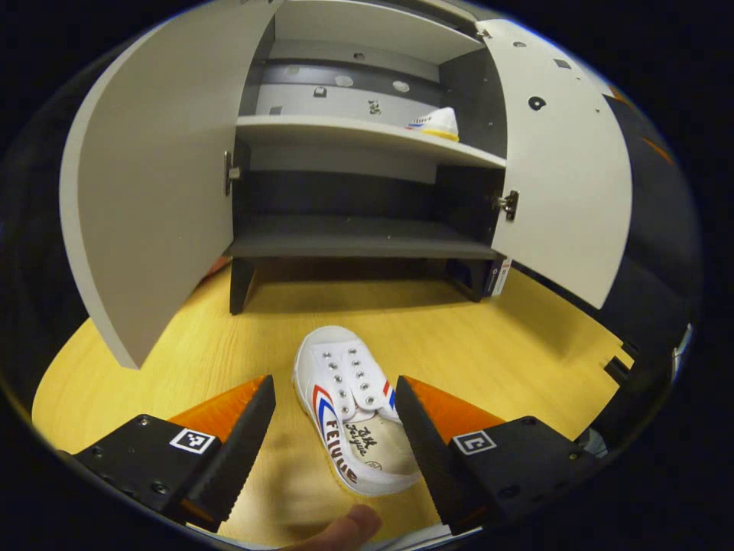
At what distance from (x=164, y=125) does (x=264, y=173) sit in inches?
17.32

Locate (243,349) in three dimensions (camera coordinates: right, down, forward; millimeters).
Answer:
(-156, 109, 271)

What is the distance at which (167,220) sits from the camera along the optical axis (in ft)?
0.367

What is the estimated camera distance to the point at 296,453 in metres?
0.158

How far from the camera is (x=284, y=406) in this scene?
20.7cm

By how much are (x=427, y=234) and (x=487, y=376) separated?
30.9 cm

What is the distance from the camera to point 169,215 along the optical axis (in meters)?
0.113

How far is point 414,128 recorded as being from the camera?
1.178ft

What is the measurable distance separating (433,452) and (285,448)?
166mm

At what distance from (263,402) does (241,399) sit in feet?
0.049

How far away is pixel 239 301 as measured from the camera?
33.5 cm

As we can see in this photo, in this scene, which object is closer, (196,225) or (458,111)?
(196,225)

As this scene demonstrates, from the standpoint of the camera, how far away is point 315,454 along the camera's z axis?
0.162 m

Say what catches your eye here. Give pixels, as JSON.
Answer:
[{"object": "white shoe", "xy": [348, 405]}]

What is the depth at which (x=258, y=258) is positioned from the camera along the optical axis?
1.103 ft

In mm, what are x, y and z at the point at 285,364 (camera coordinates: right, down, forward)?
(-95, 122, 264)

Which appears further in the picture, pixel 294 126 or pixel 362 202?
pixel 362 202
